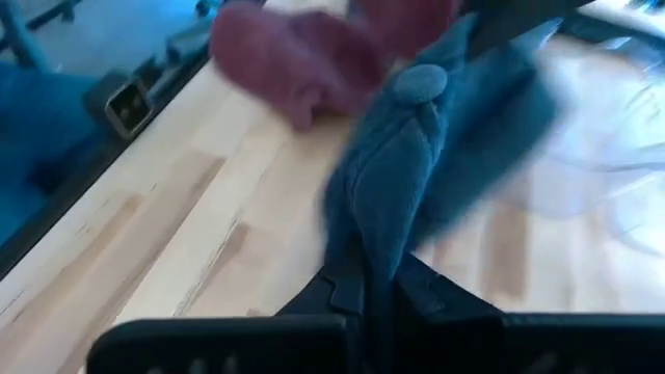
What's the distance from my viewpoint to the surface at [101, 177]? I'd estimate 12.3 in.
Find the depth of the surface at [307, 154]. It's about 13.9 in away.
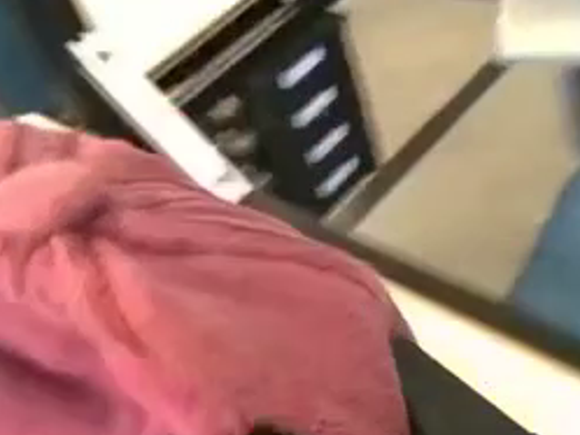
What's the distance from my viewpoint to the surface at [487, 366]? I'd estimate 14.8 in.
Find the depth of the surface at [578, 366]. It's about 14.1 in away.
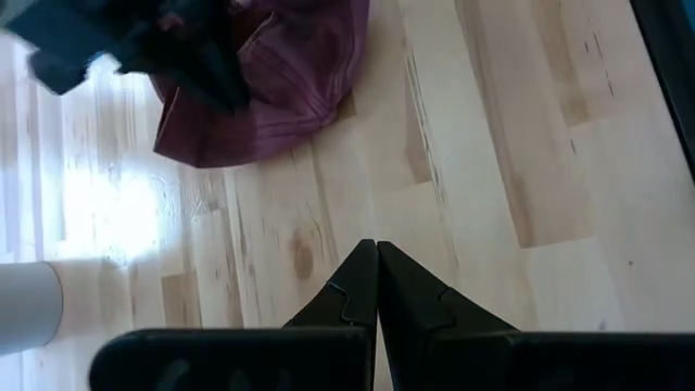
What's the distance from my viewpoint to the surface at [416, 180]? I'd estimate 9.9 in.
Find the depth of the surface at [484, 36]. It's about 9.5 in away.
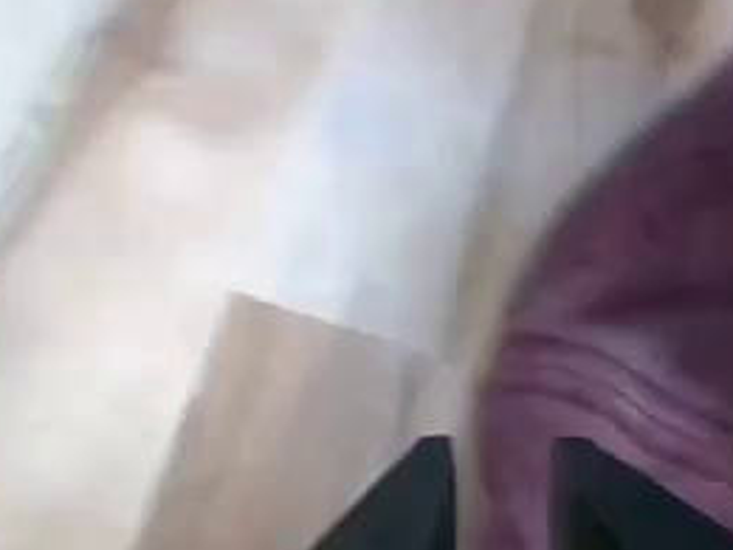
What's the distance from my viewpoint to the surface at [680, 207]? I'd estimate 6.4 in.
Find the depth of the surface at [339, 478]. It's about 6.3 in away.
